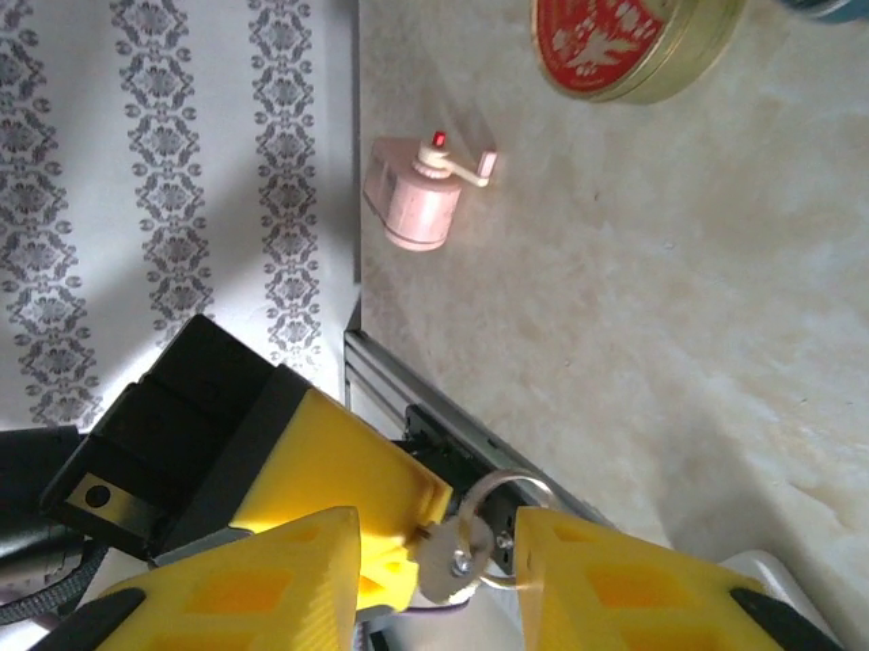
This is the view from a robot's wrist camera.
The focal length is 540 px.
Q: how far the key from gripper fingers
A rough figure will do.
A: 0.01 meters
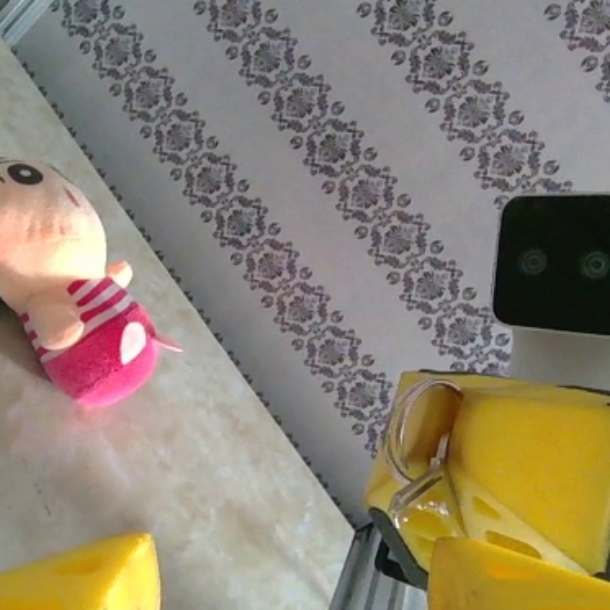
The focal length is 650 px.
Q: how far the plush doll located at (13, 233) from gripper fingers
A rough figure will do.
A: 0.34 meters
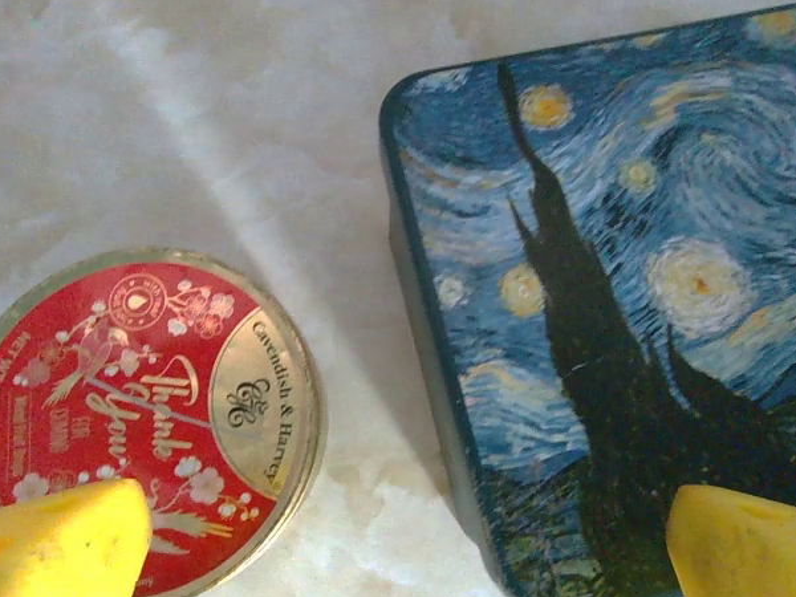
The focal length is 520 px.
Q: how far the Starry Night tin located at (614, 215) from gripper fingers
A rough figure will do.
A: 0.08 meters
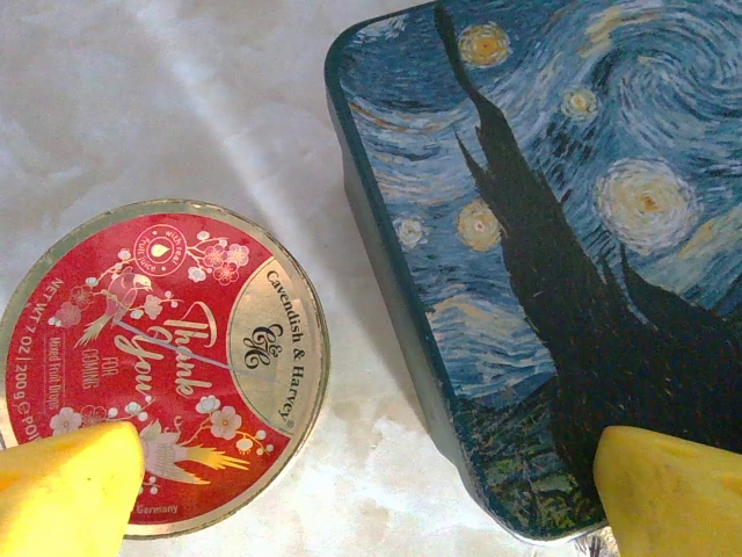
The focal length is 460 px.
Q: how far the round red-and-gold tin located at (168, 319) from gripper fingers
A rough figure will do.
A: 0.08 meters
